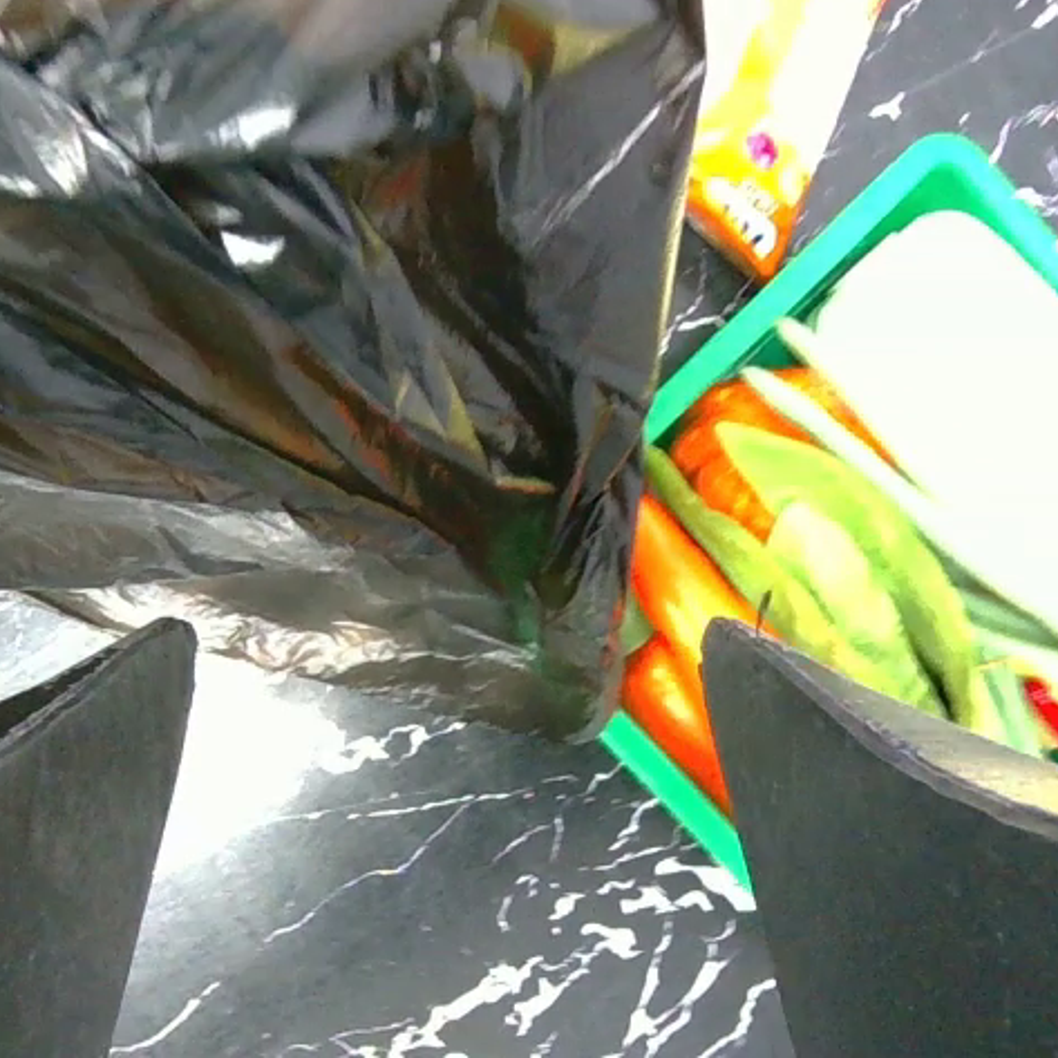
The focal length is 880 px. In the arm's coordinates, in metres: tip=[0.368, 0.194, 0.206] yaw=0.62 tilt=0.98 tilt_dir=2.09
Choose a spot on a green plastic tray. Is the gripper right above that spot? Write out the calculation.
Green plastic tray: at (940, 173)
Where the gripper would land: (384, 632)
Error right in the picture ≈ 0.198 m
Error up in the picture ≈ 0.164 m
Picture right, in the arm's axes = (cos(yaw), sin(yaw)) = (cos(0.62), sin(0.62)) = (0.814, 0.581)
Picture up, in the arm's axes = (-sin(yaw), cos(yaw)) = (-0.581, 0.814)
Move = error right · picture right + error up · picture up = 0.198 · (0.814, 0.581) + 0.164 · (-0.581, 0.814) = (0.066, 0.249) m
Goal = tip + move = (0.368, 0.194) + (0.066, 0.249) = (0.434, 0.443) m
Length of the move = √(0.066² + 0.249²) = 0.258 m
Lined up (within 0.02 m)? 0.258 ≥ 0.02, so no
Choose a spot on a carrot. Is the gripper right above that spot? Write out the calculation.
Carrot: at (663, 694)
Where the gripper would land: (384, 632)
Error right in the picture ≈ 0.095 m
Error up in the picture ≈ -0.022 m
Picture right, in the arm's axes = (cos(yaw), sin(yaw)) = (cos(0.62), sin(0.62)) = (0.814, 0.581)
Picture up, in the arm's axes = (-sin(yaw), cos(yaw)) = (-0.581, 0.814)
Move = error right · picture right + error up · picture up = 0.095 · (0.814, 0.581) + (-0.022) · (-0.581, 0.814) = (0.090, 0.037) m
Goal = tip + move = (0.368, 0.194) + (0.090, 0.037) = (0.458, 0.231) m
Length of the move = √(0.090² + 0.037²) = 0.097 m
Lined up (within 0.02 m)? 0.097 ≥ 0.02, so no
